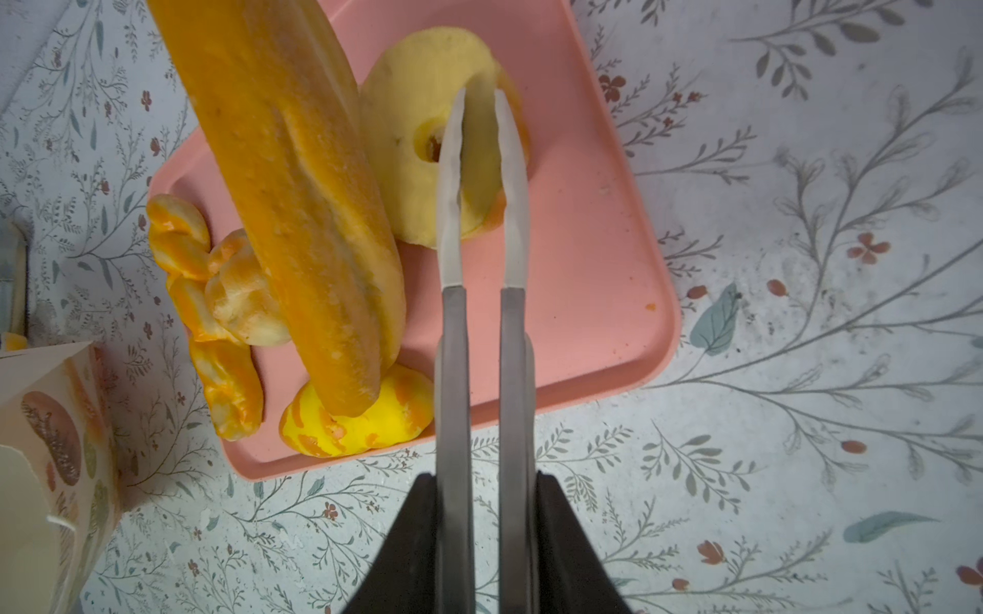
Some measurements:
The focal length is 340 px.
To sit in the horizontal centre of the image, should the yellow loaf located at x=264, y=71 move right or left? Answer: right
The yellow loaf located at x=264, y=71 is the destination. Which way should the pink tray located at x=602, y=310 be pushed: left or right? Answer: left
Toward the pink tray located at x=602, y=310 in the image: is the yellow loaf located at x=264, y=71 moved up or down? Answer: down
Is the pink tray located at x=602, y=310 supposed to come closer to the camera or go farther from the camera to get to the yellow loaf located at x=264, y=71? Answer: closer
